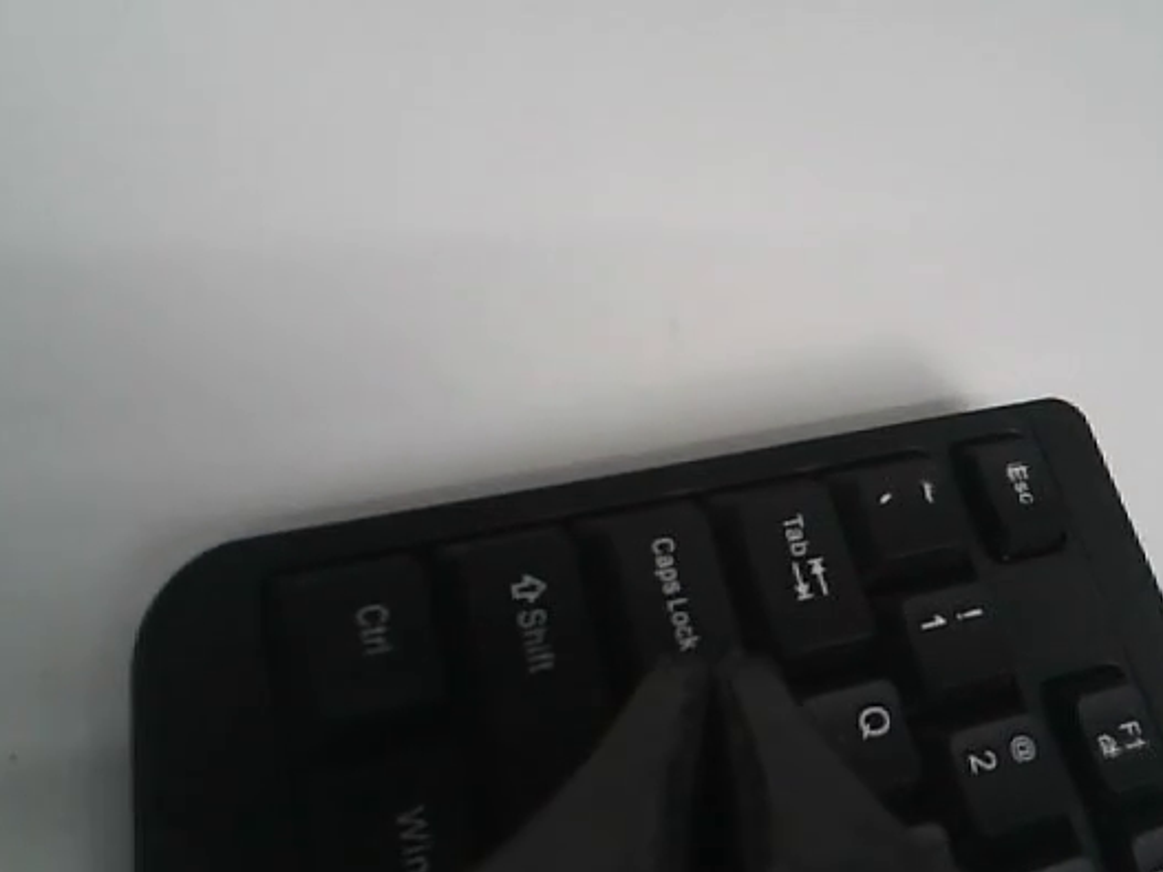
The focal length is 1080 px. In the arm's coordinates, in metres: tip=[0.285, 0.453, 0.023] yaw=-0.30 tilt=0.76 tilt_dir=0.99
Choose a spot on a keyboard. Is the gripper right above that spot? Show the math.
Keyboard: pixel (367, 694)
Going straight down, the gripper lands at: (636, 811)
Error right in the picture ≈ -0.038 m
Error up in the picture ≈ 0.010 m
Picture right, in the arm's axes = (cos(yaw), sin(yaw)) = (cos(-0.30), sin(-0.30)) = (0.955, -0.296)
Picture up, in the arm's axes = (-sin(yaw), cos(yaw)) = (0.296, 0.955)
Move = error right * picture right + error up * picture up = -0.038 * (0.955, -0.296) + 0.010 * (0.296, 0.955) = (-0.033, 0.021) m
New position = tip + move = (0.285, 0.453) + (-0.033, 0.021) = (0.252, 0.474) m
Distance to move = sqrt((-0.033)^2 + 0.021^2) = 0.039 m
Lined up (within 0.02 m)? 0.039 >= 0.02, so no
